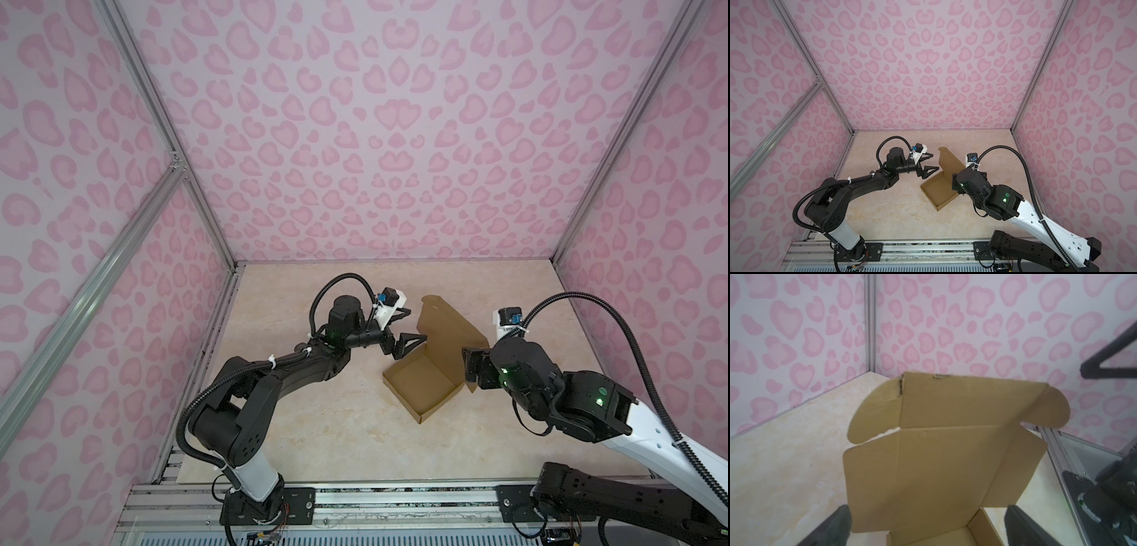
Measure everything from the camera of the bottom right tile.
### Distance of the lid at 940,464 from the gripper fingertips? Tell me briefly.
From the end effector fingertips to the lid at 940,464 it is 8.8 centimetres.

